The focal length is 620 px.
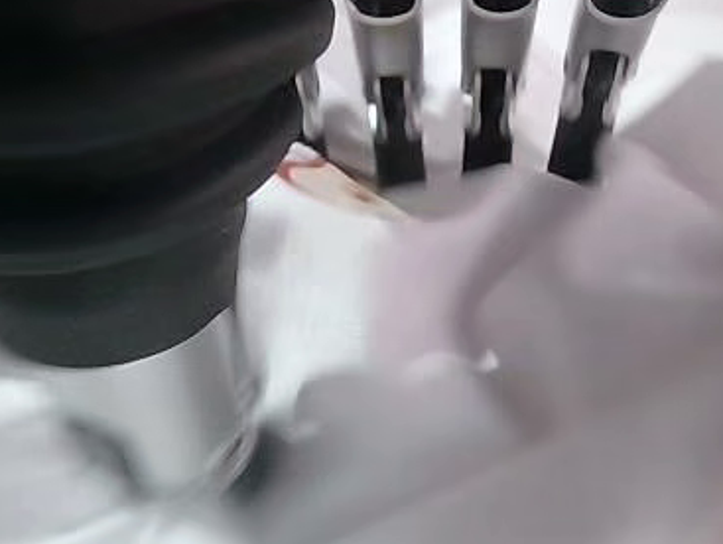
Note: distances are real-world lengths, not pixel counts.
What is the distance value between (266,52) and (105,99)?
1.6cm

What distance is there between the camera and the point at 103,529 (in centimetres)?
12.0

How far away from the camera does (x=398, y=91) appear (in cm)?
15.1

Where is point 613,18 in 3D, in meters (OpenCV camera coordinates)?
(0.051, -0.052, 0.121)

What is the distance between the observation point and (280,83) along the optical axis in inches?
2.58

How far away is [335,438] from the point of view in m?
0.123

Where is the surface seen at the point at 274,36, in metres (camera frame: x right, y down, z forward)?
(-0.008, -0.023, 0.060)

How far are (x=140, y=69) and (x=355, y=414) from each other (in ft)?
0.286

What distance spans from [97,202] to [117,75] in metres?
0.014

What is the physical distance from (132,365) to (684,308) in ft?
0.382

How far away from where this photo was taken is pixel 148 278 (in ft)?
0.235

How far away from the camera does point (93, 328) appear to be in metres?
0.074

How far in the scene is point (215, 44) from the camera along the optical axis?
0.056 metres

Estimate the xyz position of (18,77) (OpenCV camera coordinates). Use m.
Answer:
(-0.026, -0.015, 0.050)

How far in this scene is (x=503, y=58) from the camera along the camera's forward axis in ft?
0.473

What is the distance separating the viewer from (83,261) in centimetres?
6.3

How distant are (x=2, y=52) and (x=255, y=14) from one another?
0.069 ft
